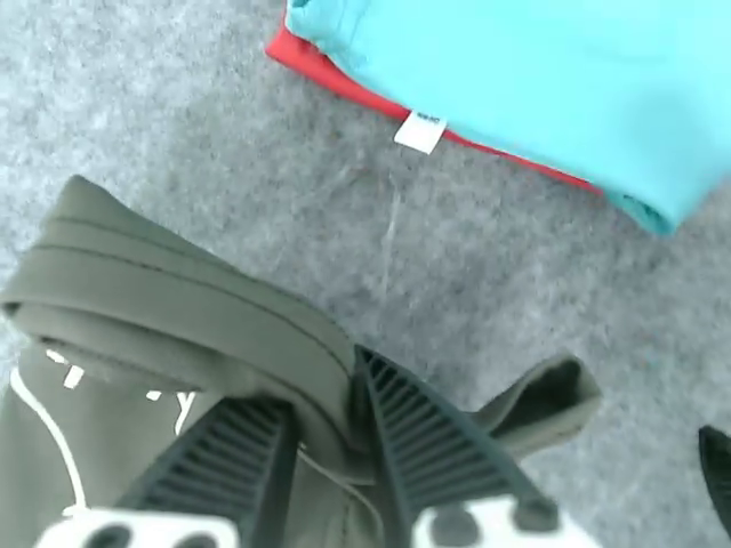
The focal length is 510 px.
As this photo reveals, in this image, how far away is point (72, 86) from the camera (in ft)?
0.684

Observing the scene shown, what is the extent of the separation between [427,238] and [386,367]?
0.093 metres

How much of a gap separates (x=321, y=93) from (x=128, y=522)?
6.88 inches

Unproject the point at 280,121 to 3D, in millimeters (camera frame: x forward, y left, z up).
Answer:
(208, 34, 62)

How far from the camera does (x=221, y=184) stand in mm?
206

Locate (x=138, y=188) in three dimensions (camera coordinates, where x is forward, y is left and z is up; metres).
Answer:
(0.205, 0.089, 0.035)

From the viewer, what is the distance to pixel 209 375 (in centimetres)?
10.6

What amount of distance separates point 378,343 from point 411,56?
10.4 cm

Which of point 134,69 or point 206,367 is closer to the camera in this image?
point 206,367

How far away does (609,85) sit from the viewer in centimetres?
16.0

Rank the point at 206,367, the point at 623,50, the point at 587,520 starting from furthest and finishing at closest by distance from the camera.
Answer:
the point at 587,520 → the point at 623,50 → the point at 206,367

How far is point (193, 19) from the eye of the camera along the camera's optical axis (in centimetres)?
21.1

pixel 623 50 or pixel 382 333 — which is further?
pixel 382 333

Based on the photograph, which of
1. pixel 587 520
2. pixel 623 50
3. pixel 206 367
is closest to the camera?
pixel 206 367

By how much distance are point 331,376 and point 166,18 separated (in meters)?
0.175

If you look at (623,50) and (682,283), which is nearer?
(623,50)

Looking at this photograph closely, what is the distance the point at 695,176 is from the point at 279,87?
15.1 cm

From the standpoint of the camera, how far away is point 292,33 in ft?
0.607

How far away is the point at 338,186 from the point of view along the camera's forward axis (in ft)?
0.675

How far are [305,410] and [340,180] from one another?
115 millimetres

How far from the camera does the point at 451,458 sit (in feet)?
0.298

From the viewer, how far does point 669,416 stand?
0.653 feet

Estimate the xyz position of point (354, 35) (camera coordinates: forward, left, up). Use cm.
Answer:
(17.5, 0.3, 8.1)
